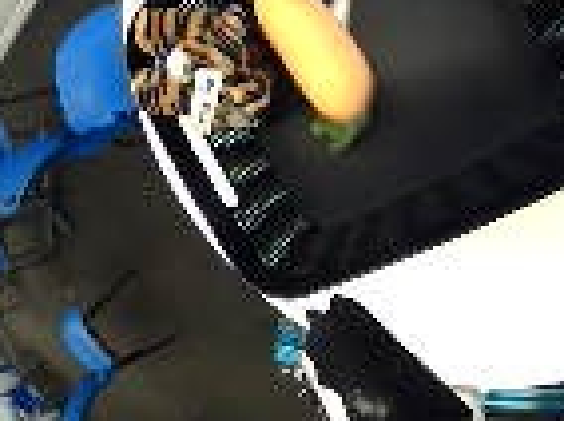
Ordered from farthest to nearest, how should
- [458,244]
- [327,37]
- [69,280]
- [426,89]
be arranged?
[69,280]
[458,244]
[426,89]
[327,37]

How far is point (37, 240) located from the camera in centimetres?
224.8

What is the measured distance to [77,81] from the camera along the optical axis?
0.865m

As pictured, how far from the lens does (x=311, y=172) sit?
341 mm

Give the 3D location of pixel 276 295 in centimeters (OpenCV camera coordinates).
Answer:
(-0.5, 7.1, 24.5)

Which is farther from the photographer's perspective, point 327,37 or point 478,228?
point 327,37

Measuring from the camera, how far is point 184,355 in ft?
5.947

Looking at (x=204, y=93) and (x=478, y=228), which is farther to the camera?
(x=204, y=93)

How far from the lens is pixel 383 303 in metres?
0.357

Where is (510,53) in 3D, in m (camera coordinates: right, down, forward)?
(0.224, -0.149, 0.226)

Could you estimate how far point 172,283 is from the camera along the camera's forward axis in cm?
166.6

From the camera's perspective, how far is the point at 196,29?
0.622ft

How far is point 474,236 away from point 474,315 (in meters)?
0.102

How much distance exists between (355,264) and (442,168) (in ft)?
0.493

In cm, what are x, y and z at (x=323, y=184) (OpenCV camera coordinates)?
(4.8, -2.9, 33.9)

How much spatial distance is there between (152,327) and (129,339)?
390 millimetres

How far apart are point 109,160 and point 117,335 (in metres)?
1.427

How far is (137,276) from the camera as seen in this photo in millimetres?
1778

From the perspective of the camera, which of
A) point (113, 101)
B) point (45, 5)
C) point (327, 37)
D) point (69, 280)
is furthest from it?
point (69, 280)

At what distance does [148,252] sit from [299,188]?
1571mm

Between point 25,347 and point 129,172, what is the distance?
14.972ft

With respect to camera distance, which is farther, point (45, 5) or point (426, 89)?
point (45, 5)

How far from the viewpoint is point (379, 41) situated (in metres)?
0.273
